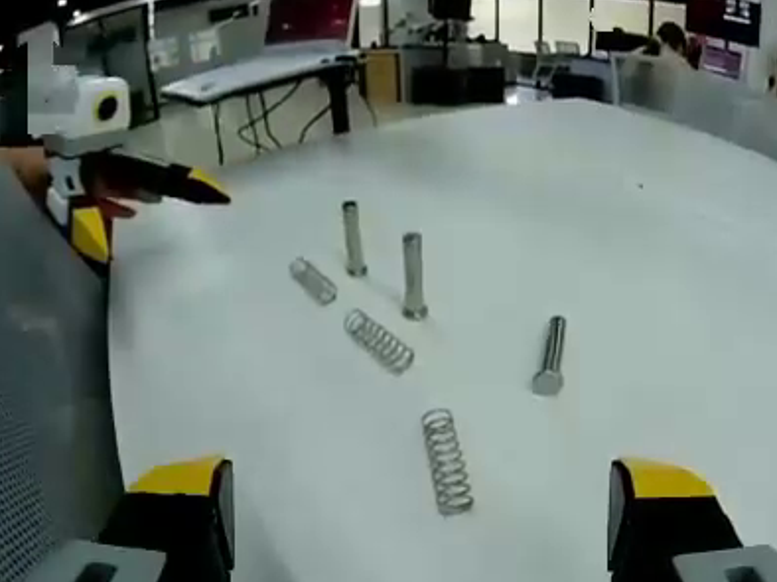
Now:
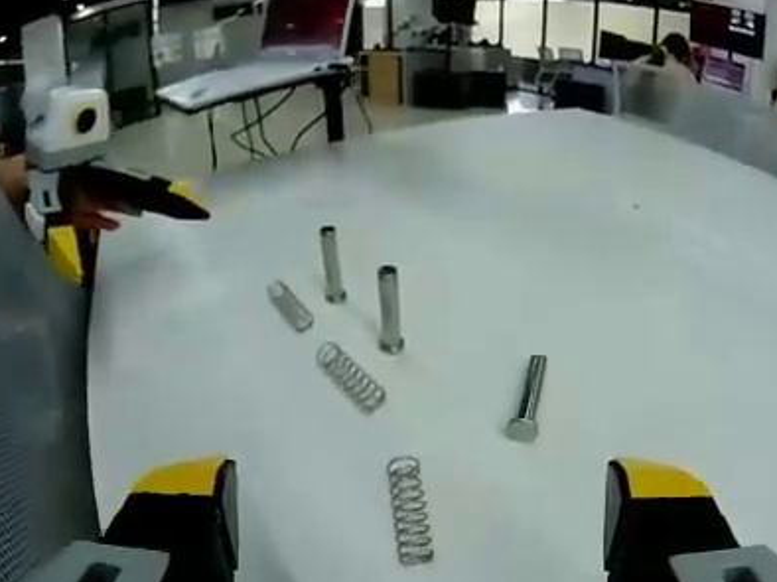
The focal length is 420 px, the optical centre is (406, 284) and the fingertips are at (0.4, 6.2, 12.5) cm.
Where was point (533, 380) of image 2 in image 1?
[554, 338]
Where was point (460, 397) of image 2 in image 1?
[485, 356]
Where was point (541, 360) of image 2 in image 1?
[560, 321]
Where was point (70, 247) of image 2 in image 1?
[95, 227]
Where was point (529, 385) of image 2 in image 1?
[551, 343]
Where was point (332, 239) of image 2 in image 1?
[354, 214]
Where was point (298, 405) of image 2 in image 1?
[328, 370]
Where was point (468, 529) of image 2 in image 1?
[497, 483]
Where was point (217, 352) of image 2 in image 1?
[243, 326]
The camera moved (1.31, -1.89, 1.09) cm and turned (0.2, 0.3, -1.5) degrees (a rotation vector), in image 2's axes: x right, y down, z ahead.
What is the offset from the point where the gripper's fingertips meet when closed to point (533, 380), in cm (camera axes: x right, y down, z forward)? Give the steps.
Match in image 1: (554, 338)
Lens distortion: small
Corrected for the turn = (554, 338) rotated by (-0.2, -0.3, 1.5) degrees = (550, 343)
Shift in y = 343 - 380 = -37 px
Pixels from centre = 343 - 284 = 59 px
Depth = (focal length * move down - pixels from centre * move ahead) / shift = (420 * (-1.89) - 59 * 1.09) / (-37) = (-793.8 - 64.31) / (-37) = -858.11 / (-37) = 23.2 cm
Right of the camera: about 7.4 cm
Down from the camera: about 5.6 cm
From the fingertips = (right, down, depth) - fingertips = (7.4, 5.6, 23.2) - (0.4, 6.2, 12.5) = (7.0, -0.6, 10.7) cm
Is that point where the fingertips would close? no
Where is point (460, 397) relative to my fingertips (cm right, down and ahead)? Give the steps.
Match in image 1: (485, 356)
Lens distortion: small
Corrected for the turn = (485, 356) rotated by (-0.2, -0.3, 1.5) degrees = (481, 359)
Shift in y = 359 - 397 = -38 px
Pixels from centre = 359 - 284 = 75 px
Depth = (focal length * move down - pixels from centre * move ahead) / shift = (420 * (-1.89) - 75 * 1.09) / (-38) = (-793.8 - 81.75) / (-38) = -875.55 / (-38) = 23.0 cm
Right of the camera: about 3.0 cm
Down from the camera: about 6.4 cm
From the fingertips = (right, down, depth) - fingertips = (3.0, 6.4, 23.0) - (0.4, 6.2, 12.5) = (2.6, 0.2, 10.5) cm
Is that point where the fingertips would close? no
